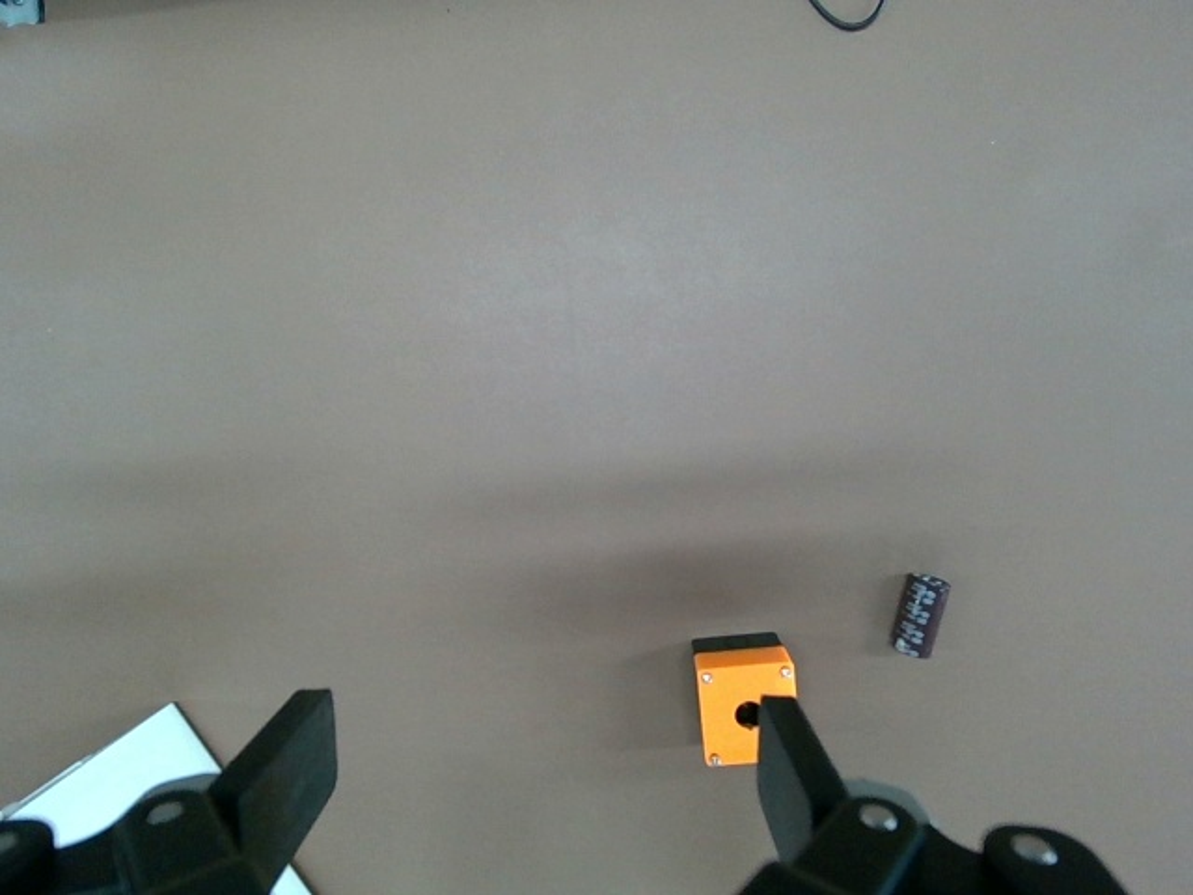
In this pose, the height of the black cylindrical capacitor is 3 cm.
